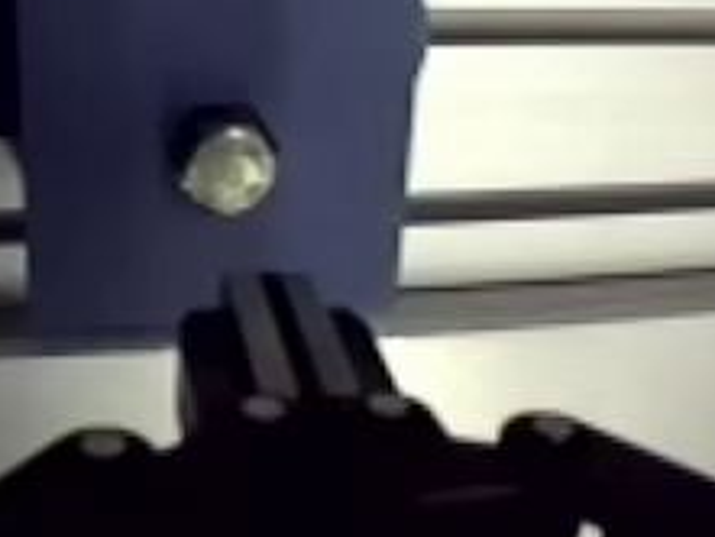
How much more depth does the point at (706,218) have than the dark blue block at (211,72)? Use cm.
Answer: ~13.2 centimetres.
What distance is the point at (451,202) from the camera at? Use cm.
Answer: ~33.3 centimetres.
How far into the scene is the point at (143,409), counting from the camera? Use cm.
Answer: ~32.6 centimetres.
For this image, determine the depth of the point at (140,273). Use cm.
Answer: ~23.6 centimetres.
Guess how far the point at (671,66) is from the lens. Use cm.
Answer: ~32.6 centimetres.
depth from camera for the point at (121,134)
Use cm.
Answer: ~22.3 centimetres.
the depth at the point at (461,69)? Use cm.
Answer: ~31.1 centimetres.
